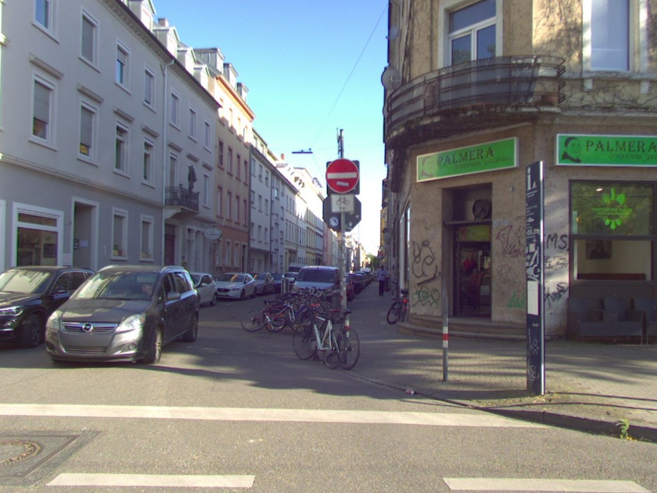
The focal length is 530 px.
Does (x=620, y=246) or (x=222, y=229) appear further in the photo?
(x=222, y=229)

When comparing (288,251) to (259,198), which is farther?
(288,251)

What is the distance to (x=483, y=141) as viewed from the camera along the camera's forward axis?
1147 cm

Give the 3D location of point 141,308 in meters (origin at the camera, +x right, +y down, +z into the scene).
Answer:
(-3.08, 0.99, 8.71)

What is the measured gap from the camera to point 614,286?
1052cm

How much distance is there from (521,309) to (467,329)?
114 centimetres

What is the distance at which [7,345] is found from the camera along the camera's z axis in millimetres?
10031

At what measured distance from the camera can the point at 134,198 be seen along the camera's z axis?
927 inches

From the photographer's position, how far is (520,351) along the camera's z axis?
9869 mm

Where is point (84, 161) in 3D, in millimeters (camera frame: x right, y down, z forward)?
(-9098, -3092, 19765)

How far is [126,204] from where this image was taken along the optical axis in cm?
2280

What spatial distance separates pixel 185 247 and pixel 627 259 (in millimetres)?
23030

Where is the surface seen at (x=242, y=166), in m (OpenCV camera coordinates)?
(-6.77, -6.10, 41.64)

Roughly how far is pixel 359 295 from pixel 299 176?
4301cm

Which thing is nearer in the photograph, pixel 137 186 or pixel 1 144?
pixel 1 144

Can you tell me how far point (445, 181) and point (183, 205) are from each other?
1796cm

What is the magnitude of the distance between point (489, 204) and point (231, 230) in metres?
28.9

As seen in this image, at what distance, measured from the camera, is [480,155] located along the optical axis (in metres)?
11.4

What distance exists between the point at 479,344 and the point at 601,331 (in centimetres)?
223

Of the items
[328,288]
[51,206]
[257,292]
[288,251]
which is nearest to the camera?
[51,206]

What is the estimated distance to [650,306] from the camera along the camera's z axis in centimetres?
1042

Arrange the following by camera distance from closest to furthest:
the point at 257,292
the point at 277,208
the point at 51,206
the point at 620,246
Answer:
the point at 620,246 < the point at 51,206 < the point at 257,292 < the point at 277,208

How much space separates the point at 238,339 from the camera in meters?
13.1
